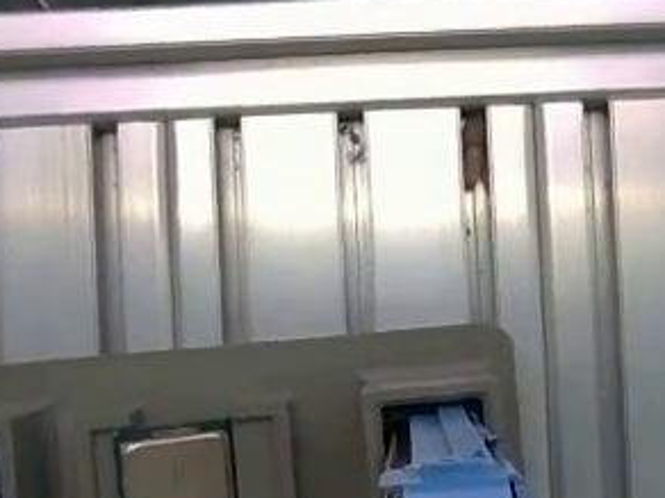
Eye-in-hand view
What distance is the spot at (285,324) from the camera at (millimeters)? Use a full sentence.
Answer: The camera sees the spot at (285,324) at a depth of 294 millimeters.
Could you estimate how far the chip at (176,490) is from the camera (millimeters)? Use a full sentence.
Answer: The z-distance from the camera to the chip at (176,490) is 275 millimeters.
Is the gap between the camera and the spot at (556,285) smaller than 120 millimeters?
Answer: No.
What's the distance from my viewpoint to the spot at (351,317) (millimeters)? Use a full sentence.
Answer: Judging by eye, the spot at (351,317) is 295 millimeters from the camera.
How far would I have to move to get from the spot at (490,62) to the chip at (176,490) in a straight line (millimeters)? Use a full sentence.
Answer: The direct distance between the spot at (490,62) and the chip at (176,490) works out to 167 millimeters.
